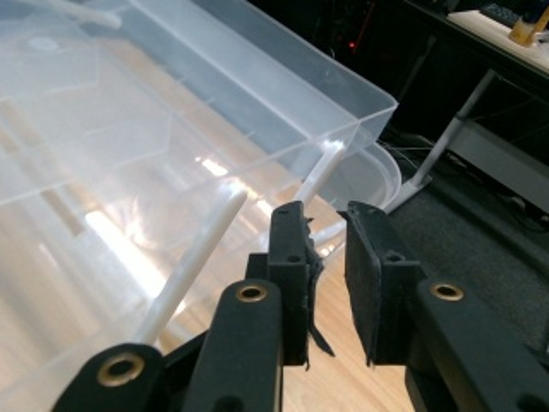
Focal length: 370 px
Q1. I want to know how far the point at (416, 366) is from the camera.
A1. 0.07 m

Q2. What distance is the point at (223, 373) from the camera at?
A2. 0.05 m

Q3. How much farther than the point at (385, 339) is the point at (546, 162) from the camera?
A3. 1.47 m

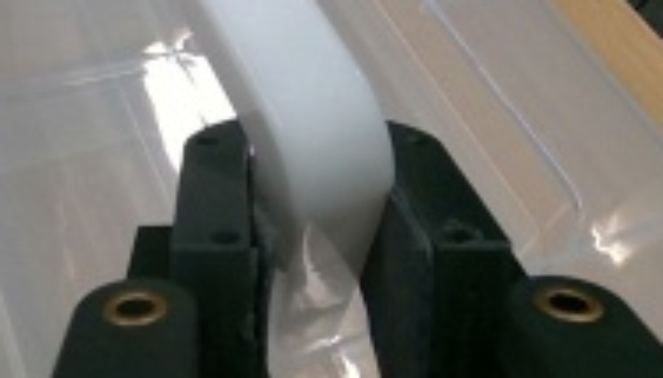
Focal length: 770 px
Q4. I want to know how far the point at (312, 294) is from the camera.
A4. 0.10 m

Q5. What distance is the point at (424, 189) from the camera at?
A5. 0.09 m

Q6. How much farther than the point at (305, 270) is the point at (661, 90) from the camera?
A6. 0.35 m

